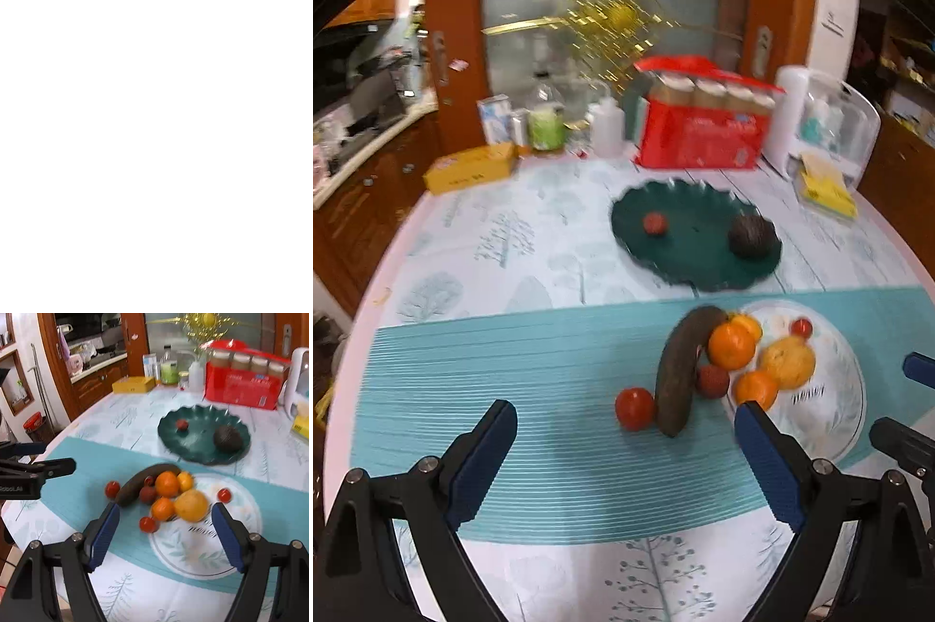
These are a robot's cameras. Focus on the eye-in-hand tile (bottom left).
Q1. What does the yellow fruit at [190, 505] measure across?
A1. approx. 2.1 inches

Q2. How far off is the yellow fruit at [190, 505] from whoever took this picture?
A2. approx. 9.0 inches

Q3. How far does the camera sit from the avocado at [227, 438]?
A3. approx. 12.7 inches

